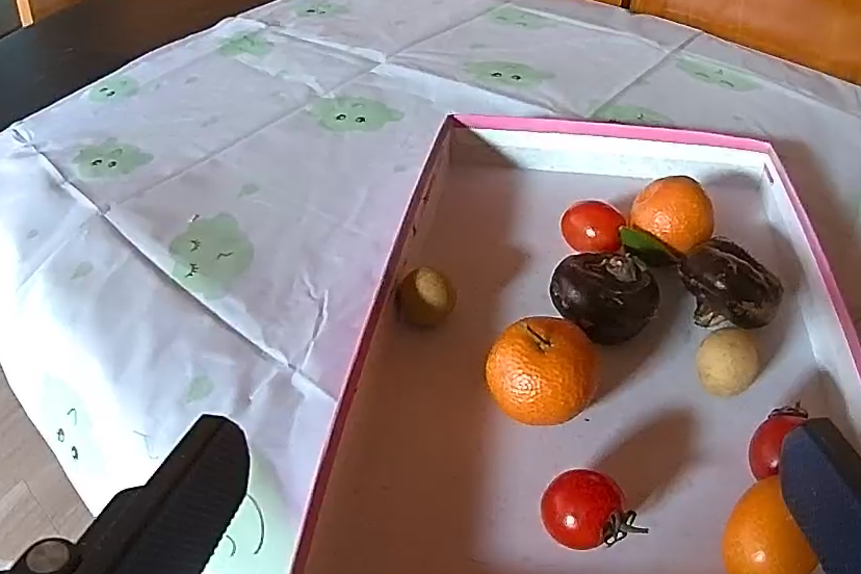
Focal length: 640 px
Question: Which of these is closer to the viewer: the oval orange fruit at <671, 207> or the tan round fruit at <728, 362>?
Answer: The tan round fruit, it seems.

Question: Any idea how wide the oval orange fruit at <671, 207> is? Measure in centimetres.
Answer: Roughly 3.7 centimetres.

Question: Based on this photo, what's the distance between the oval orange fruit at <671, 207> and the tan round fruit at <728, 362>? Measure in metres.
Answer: Straight line: 0.080 metres.

